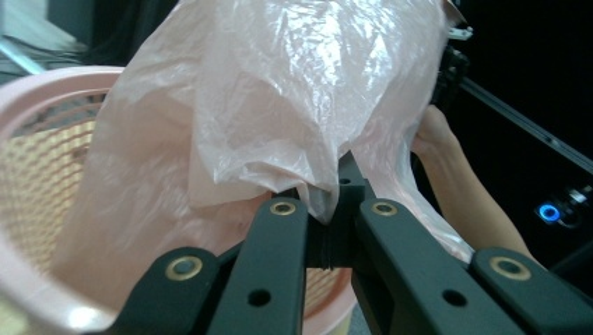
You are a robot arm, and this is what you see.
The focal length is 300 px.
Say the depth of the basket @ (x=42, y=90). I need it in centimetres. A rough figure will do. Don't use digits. twenty centimetres
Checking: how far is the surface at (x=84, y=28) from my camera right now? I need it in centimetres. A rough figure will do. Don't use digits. one hundred fifty-eight centimetres
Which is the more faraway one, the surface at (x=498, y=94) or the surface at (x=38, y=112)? the surface at (x=498, y=94)
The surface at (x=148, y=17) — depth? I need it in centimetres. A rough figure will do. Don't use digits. one hundred thirty-eight centimetres
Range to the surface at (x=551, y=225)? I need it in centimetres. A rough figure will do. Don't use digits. one hundred sixteen centimetres
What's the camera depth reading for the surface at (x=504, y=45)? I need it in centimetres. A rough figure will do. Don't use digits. one hundred one centimetres
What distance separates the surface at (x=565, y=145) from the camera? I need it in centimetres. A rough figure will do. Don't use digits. one hundred four centimetres
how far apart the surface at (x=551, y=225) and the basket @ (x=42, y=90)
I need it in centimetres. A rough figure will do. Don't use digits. one hundred fifty-three centimetres
